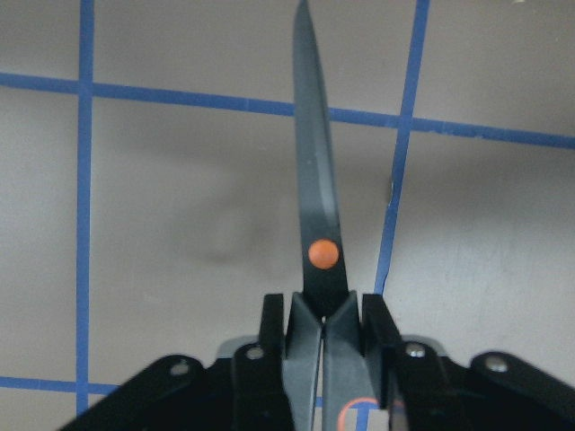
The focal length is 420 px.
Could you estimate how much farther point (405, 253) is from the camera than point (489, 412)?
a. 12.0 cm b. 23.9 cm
b
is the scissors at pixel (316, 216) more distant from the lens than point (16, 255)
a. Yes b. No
b
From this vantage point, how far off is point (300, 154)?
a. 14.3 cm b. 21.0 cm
a
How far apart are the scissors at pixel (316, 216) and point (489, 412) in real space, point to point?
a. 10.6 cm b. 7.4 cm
b
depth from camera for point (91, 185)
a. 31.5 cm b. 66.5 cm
a
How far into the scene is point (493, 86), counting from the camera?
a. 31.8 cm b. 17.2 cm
a
